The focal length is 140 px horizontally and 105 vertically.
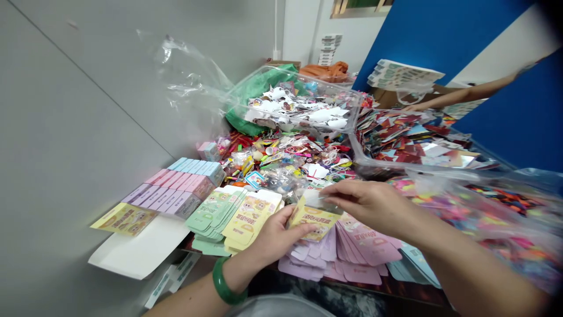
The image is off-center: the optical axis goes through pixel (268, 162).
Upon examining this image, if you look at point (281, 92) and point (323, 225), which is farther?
point (281, 92)

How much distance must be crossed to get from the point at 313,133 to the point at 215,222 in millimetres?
463

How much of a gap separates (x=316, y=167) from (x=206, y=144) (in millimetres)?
402

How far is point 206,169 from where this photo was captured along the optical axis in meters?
0.394

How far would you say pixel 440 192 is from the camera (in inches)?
10.88

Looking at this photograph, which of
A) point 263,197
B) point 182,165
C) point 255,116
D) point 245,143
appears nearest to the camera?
point 263,197

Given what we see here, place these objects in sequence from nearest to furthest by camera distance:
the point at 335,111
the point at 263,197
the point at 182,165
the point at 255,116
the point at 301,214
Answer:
the point at 301,214 → the point at 263,197 → the point at 182,165 → the point at 335,111 → the point at 255,116

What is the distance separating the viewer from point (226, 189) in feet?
1.248

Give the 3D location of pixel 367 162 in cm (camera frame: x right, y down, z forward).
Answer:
(27.3, 0.1, 37.9)

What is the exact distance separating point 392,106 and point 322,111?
0.737 meters

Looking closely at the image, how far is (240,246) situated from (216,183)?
226 mm

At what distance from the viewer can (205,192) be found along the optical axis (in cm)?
38.1

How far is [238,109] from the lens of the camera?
1.853 ft

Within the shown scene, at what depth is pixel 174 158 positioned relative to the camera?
0.432 meters

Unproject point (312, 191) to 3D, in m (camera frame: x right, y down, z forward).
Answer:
(0.073, 0.065, 0.233)

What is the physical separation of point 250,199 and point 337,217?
0.195 meters

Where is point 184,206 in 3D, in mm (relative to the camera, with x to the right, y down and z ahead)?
(-190, 134, 310)

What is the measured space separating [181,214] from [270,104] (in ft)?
1.860

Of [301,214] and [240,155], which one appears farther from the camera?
[240,155]

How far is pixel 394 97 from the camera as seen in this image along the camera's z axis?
831 millimetres

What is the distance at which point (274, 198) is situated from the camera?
0.329m

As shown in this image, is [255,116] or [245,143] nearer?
[255,116]

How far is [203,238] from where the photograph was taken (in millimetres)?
320
